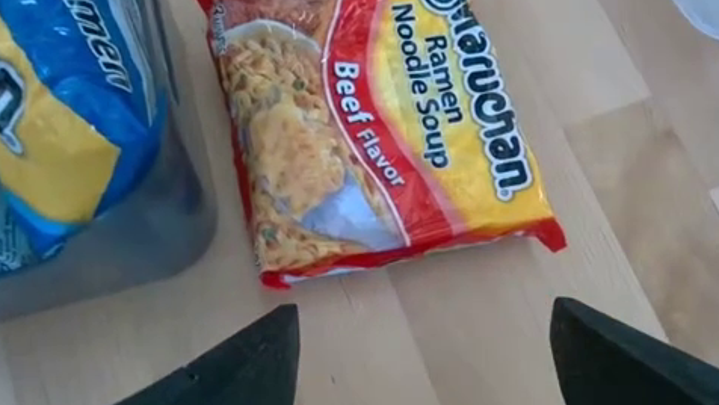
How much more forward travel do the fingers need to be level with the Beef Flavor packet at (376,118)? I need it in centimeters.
8.5 cm
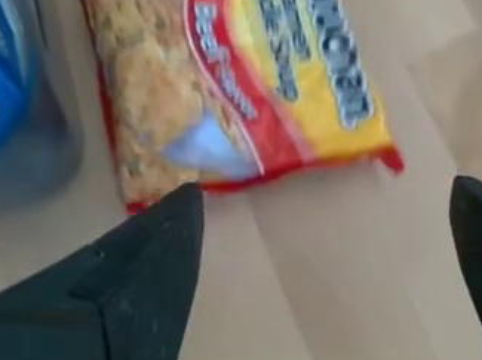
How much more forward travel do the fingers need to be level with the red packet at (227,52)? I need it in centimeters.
9.2 cm
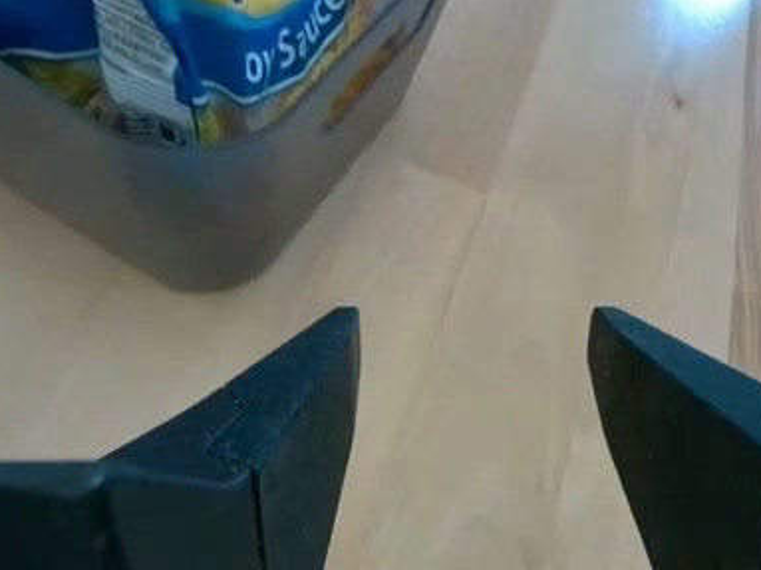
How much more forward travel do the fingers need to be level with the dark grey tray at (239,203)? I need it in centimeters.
4.6 cm
